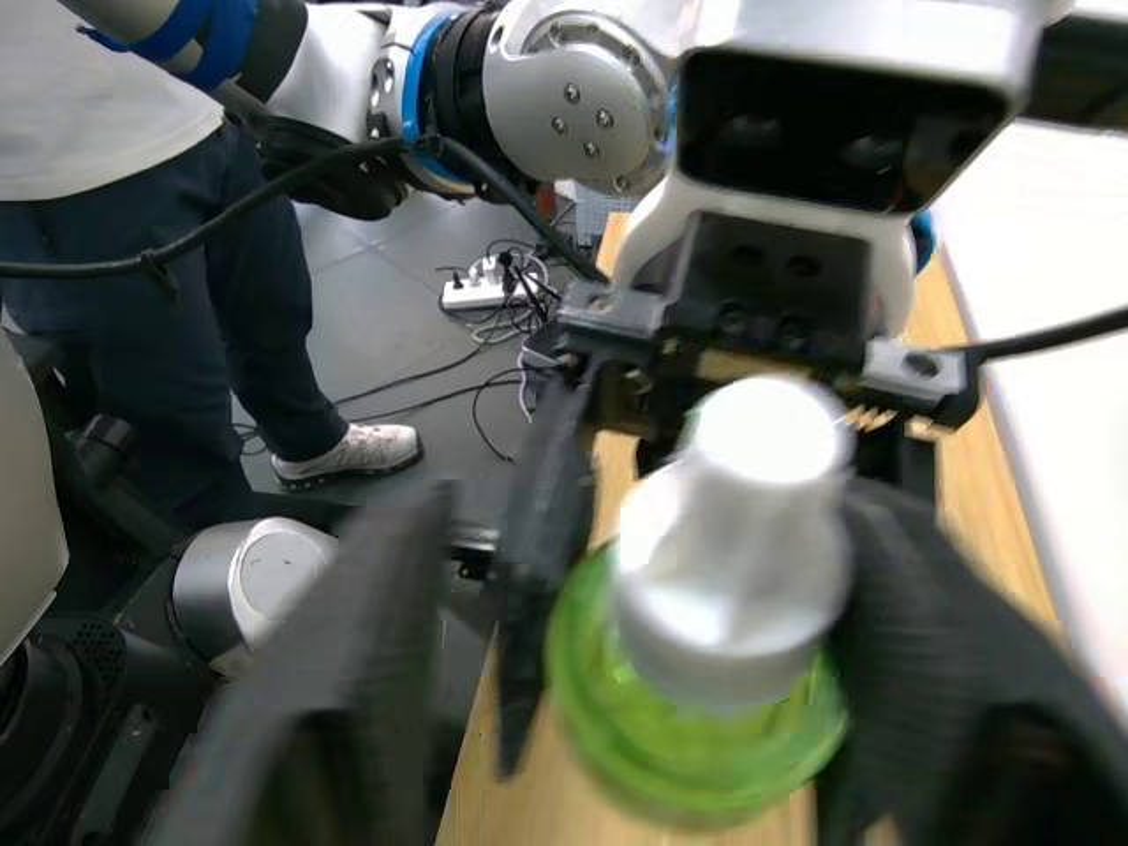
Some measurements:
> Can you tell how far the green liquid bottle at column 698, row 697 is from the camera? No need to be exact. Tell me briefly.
Measured from the camera, the green liquid bottle at column 698, row 697 is 0.08 metres away.
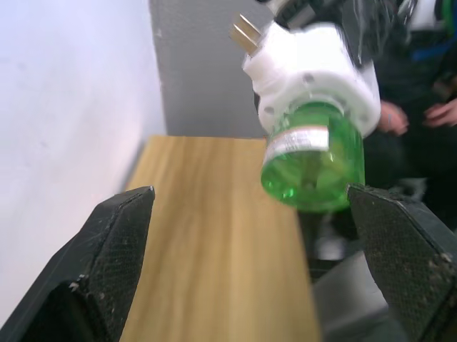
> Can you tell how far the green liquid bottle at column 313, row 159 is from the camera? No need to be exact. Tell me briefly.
Measured from the camera, the green liquid bottle at column 313, row 159 is 0.11 metres away.
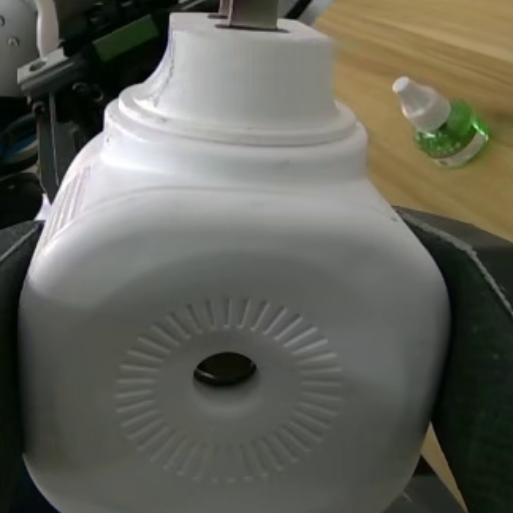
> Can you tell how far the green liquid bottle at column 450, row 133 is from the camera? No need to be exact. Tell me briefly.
Measured from the camera, the green liquid bottle at column 450, row 133 is 0.42 metres away.
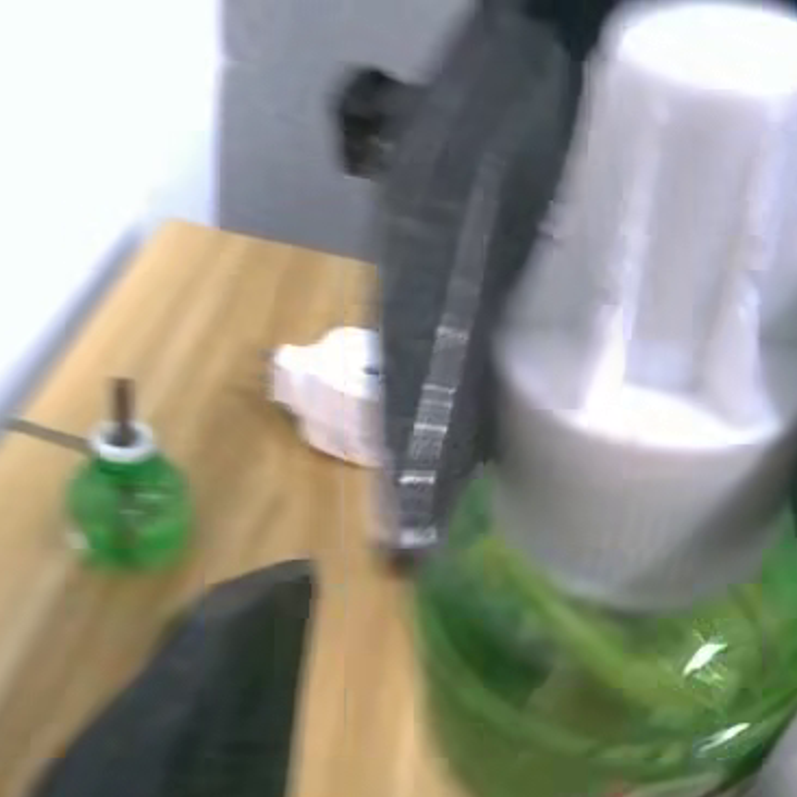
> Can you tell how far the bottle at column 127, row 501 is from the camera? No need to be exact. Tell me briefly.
Measured from the camera, the bottle at column 127, row 501 is 0.32 metres away.
